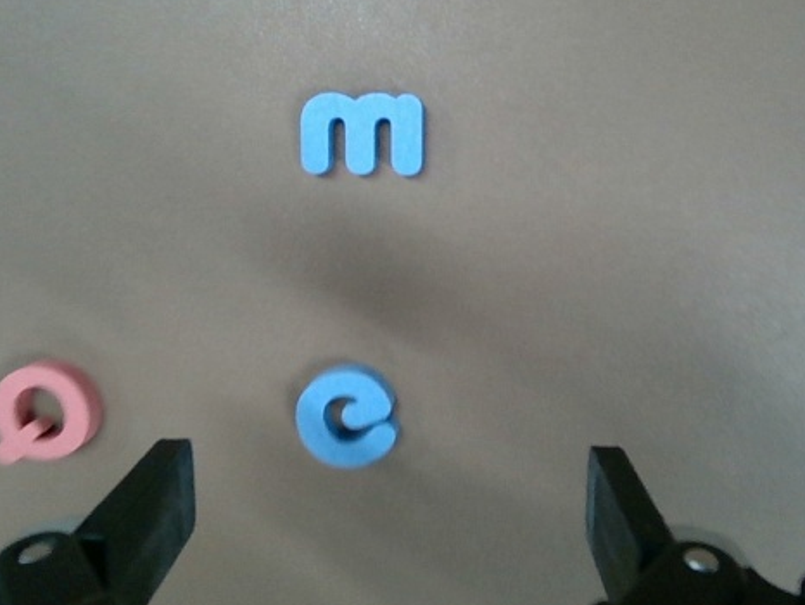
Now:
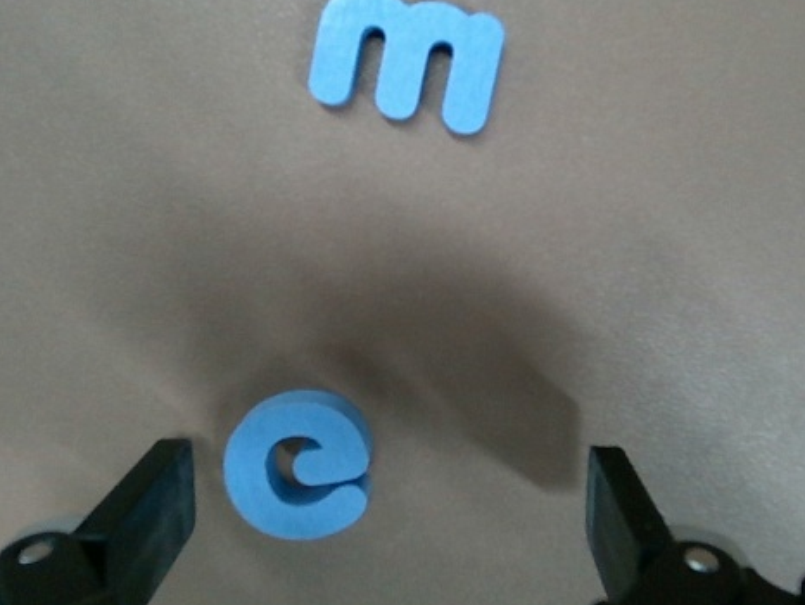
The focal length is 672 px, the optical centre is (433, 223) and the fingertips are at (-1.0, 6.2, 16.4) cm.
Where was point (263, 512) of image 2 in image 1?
[327, 451]
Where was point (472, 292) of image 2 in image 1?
[442, 281]
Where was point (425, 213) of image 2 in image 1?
[398, 232]
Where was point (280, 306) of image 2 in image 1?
[315, 311]
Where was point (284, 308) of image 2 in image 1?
[318, 312]
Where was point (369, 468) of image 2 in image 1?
[394, 410]
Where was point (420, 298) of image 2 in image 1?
[407, 290]
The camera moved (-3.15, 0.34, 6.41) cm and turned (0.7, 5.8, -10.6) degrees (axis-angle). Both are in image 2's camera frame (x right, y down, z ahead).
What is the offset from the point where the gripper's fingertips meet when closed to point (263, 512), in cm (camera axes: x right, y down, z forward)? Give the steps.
Match in image 1: (327, 451)
Lens distortion: small
Corrected for the turn = (327, 451) rotated by (-0.7, -5.8, 10.6) degrees = (213, 435)
Parallax in y = 435 - 512 = -77 px
Pixels from centre = 435 - 223 = 212 px
Depth = (focal length * move down - pixels from centre * move ahead) / parallax = (672 * 0.34 - 212 * 6.41) / (-77) = (228.48 - 1358.92) / (-77) = -1130.44 / (-77) = 14.7 cm
Right of the camera = (x - centre x) * depth / focal length = (263 - 433) * 14.7 / 672 = -3.7 cm
Down from the camera = (y - centre y) * depth / focal length = (512 - 223) * 14.7 / 672 = 6.3 cm
Offset = (right, down, depth) - fingertips = (-3.7, 6.3, 14.7) - (-1.0, 6.2, 16.4) = (-2.7, 0.1, -1.7) cm
Would closing now pinch that exact spot? maybe
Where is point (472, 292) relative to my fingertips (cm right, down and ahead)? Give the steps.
Match in image 1: (442, 281)
Lens distortion: small
Corrected for the turn = (442, 281) rotated by (-0.7, -5.8, 10.6) degrees = (363, 284)
Parallax in x = 363 - 472 = -109 px
Pixels from centre = 363 - 433 = -70 px
Depth = (focal length * move right - pixels from centre * move ahead) / parallax = (672 * (-3.15) - (-70) * 6.41) / (-109) = (-2116.8 - (-448.7)) / (-109) = -1668.1 / (-109) = 15.3 cm
Right of the camera = (x - centre x) * depth / focal length = (472 - 433) * 15.3 / 672 = 0.9 cm
Down from the camera = (y - centre y) * depth / focal length = (292 - 223) * 15.3 / 672 = 1.6 cm
Offset = (right, down, depth) - fingertips = (0.9, 1.6, 15.3) - (-1.0, 6.2, 16.4) = (1.9, -4.6, -1.1) cm
Would closing now pinch that exact spot? no
